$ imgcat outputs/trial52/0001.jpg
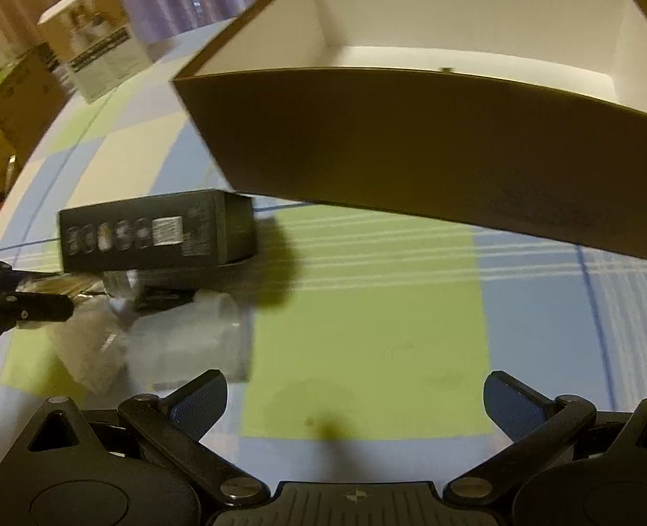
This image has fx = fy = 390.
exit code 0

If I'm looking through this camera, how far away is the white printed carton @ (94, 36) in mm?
Roughly 471 mm from the viewpoint.
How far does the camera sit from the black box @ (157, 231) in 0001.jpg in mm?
Approximately 219 mm.
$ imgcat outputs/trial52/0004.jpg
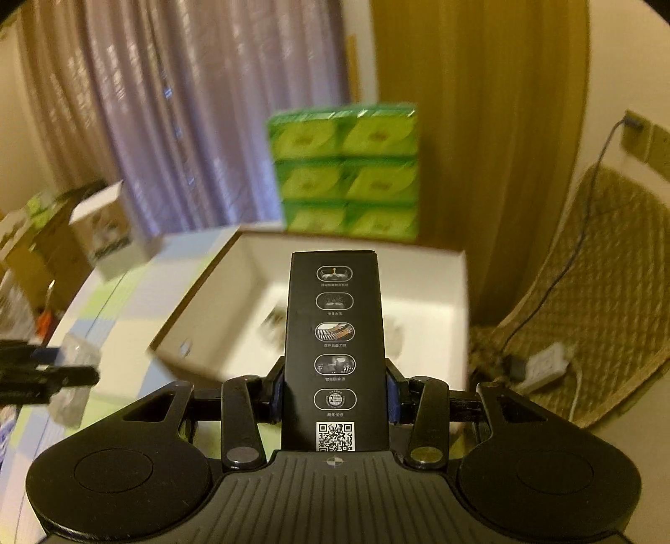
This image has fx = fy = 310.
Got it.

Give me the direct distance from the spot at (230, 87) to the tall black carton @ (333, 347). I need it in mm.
Looks like 1496 mm.
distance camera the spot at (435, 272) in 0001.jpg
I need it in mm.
About 250 mm.
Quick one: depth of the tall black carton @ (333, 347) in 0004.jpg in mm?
Around 121 mm.
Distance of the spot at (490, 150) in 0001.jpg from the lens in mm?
It's roughly 198 mm from the lens.
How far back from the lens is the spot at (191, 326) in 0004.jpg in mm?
I'd estimate 390 mm.
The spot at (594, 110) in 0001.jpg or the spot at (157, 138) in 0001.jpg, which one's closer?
I'd say the spot at (594, 110) in 0001.jpg.
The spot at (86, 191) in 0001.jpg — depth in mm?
The depth is 409 mm.
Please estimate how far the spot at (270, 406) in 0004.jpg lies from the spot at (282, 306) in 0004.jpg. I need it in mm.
It comes to 375 mm.
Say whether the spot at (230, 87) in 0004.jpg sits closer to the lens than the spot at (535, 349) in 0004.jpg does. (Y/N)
N.
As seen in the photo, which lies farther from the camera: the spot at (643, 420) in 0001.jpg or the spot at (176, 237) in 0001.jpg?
My answer is the spot at (176, 237) in 0001.jpg.
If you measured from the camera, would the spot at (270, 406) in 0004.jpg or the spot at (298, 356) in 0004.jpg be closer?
The spot at (270, 406) in 0004.jpg sits closer.
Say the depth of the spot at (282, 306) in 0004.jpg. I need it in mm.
That's 467 mm.
